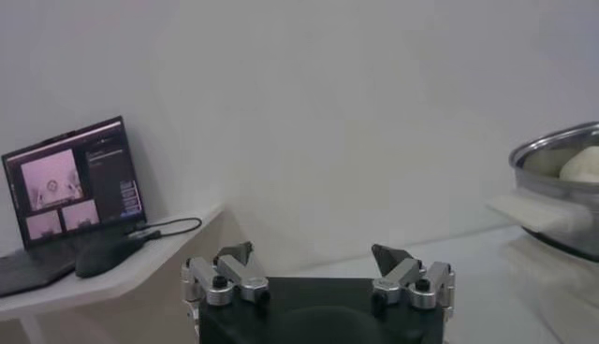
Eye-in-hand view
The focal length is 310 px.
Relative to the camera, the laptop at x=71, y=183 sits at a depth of 721 mm.
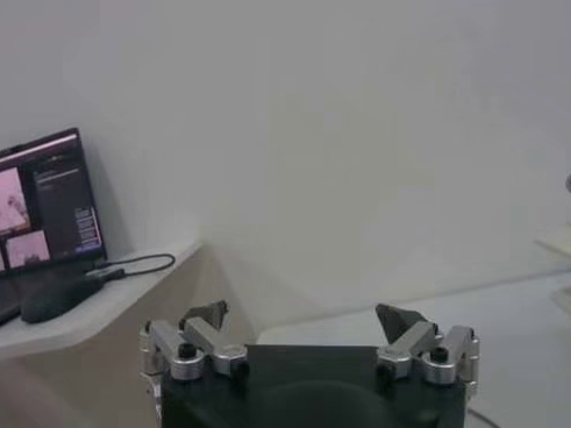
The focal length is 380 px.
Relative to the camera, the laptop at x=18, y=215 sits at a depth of 733 mm.
